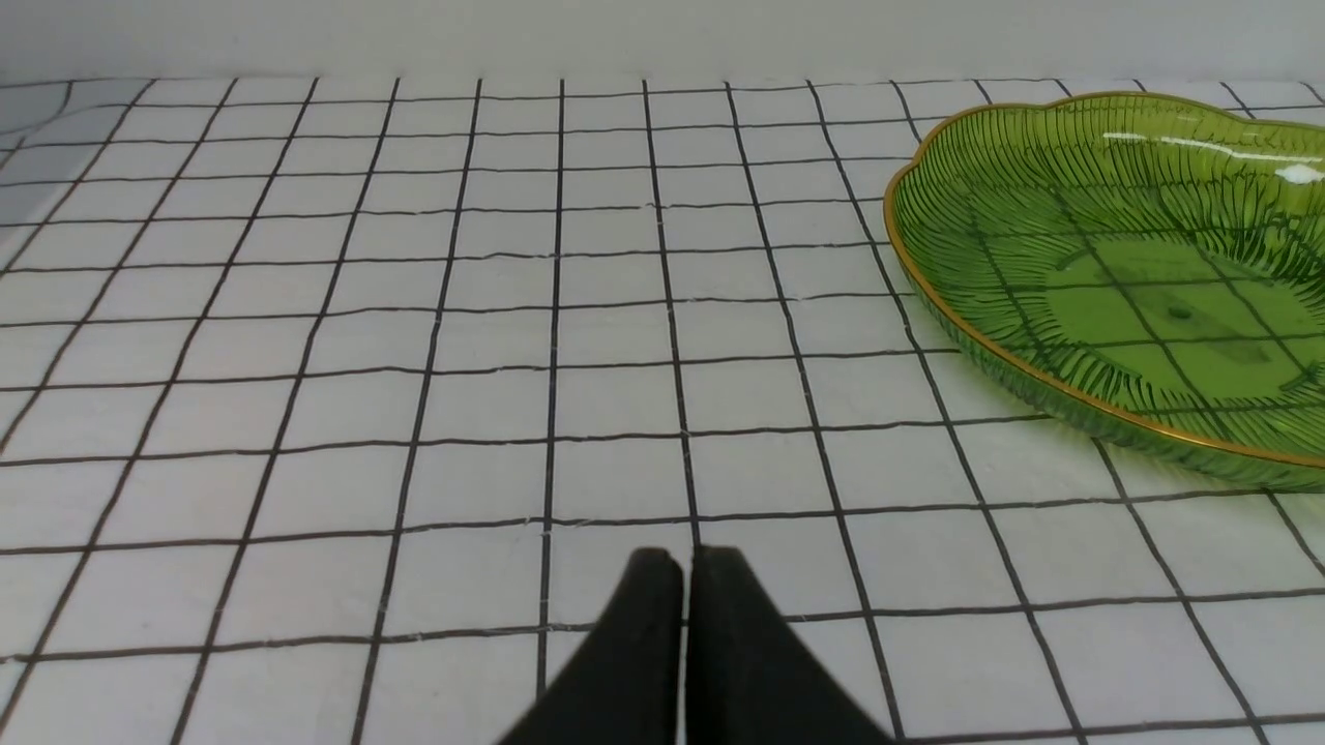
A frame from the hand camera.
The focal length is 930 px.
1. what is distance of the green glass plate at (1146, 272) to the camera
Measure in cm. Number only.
40.0
